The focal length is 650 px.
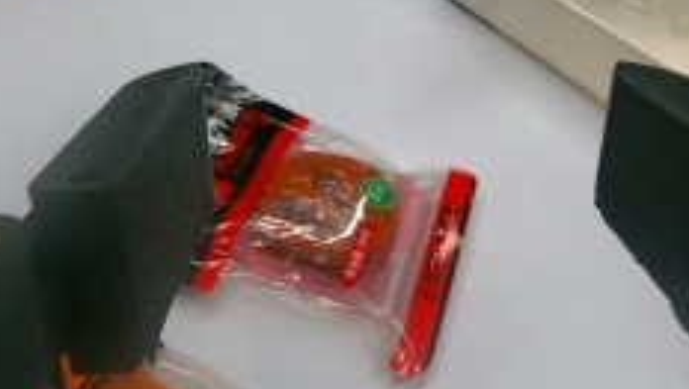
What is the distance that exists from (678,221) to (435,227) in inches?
8.09

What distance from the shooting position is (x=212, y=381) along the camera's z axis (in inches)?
9.63

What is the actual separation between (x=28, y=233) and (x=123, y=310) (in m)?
0.014

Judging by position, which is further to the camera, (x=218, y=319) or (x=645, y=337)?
(x=645, y=337)

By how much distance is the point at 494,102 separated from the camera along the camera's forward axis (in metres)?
0.376

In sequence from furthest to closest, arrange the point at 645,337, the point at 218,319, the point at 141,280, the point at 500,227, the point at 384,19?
the point at 384,19, the point at 500,227, the point at 645,337, the point at 218,319, the point at 141,280

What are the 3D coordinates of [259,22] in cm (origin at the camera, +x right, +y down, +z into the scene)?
(-5.2, -10.7, 39.4)

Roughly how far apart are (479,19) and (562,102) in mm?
89

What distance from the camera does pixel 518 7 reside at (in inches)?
15.35

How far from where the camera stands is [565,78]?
401mm

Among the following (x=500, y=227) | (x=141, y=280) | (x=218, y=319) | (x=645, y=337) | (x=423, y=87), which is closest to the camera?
(x=141, y=280)

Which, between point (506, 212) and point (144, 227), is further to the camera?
point (506, 212)

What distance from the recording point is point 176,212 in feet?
0.301

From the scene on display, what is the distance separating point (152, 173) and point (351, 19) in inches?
13.64

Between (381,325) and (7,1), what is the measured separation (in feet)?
0.945

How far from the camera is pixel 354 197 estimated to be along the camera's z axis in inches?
11.23

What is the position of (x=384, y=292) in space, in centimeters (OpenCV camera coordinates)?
(1.7, 4.0, 26.9)

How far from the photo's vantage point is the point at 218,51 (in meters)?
0.369

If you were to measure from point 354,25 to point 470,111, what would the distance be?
0.098 metres

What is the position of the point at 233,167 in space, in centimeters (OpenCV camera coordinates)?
(-5.1, -1.3, 29.9)

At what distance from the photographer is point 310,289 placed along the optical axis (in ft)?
0.874

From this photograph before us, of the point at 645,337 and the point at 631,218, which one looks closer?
the point at 631,218

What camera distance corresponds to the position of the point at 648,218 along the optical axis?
0.303ft
